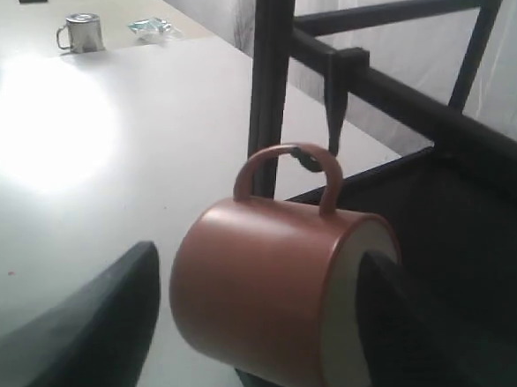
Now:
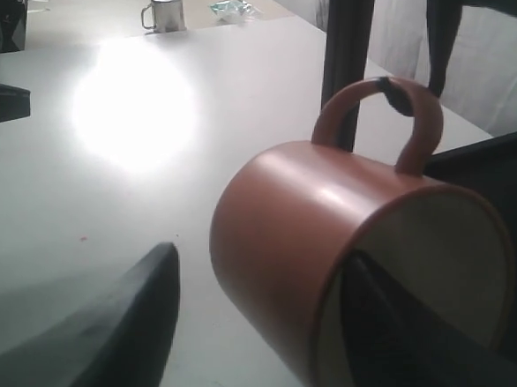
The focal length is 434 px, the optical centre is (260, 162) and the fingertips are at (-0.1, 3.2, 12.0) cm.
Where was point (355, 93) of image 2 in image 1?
[271, 153]
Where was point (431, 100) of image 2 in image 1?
[333, 160]
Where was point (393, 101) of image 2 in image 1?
[305, 163]
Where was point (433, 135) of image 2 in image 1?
[338, 183]
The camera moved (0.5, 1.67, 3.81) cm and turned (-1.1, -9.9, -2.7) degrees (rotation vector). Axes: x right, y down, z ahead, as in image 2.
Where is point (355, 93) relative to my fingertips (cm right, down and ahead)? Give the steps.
In image 1: (271, 153)
Lens distortion: small
Without the rotation = (271, 153) rotated by (1.1, 9.9, 2.7) degrees = (348, 147)
Disparity in y = 147 - 93 = 54 px
Pixels from centre = 147 - 162 = -15 px
Depth = (focal length * move down - pixels from centre * move ahead) / disparity = (434 * 1.67 - (-15) * 3.81) / 54 = (724.78 - (-57.15)) / 54 = 781.93 / 54 = 14.5 cm
Right of the camera = (x - centre x) * depth / focal length = (355 - 260) * 14.5 / 434 = 3.2 cm
Down from the camera = (y - centre y) * depth / focal length = (93 - 162) * 14.5 / 434 = -2.3 cm
Offset = (right, down, depth) - fingertips = (3.2, -2.3, 14.5) - (-0.1, 3.2, 12.0) = (3.3, -5.5, 2.5) cm
Would the fingertips close on that exact spot? no
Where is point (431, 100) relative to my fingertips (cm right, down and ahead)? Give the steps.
In image 1: (333, 160)
Lens distortion: small
Without the rotation = (333, 160) rotated by (1.1, 9.9, 2.7) degrees = (413, 157)
Disparity in y = 157 - 100 = 57 px
Pixels from centre = 157 - 162 = -5 px
Depth = (focal length * move down - pixels from centre * move ahead) / disparity = (434 * 1.67 - (-5) * 3.81) / 57 = (724.78 - (-19.05)) / 57 = 743.83 / 57 = 13.0 cm
Right of the camera = (x - centre x) * depth / focal length = (431 - 260) * 13.0 / 434 = 5.1 cm
Down from the camera = (y - centre y) * depth / focal length = (100 - 162) * 13.0 / 434 = -1.9 cm
Offset = (right, down, depth) - fingertips = (5.1, -1.9, 13.0) - (-0.1, 3.2, 12.0) = (5.2, -5.1, 1.0) cm
Would the fingertips close on that exact spot? no
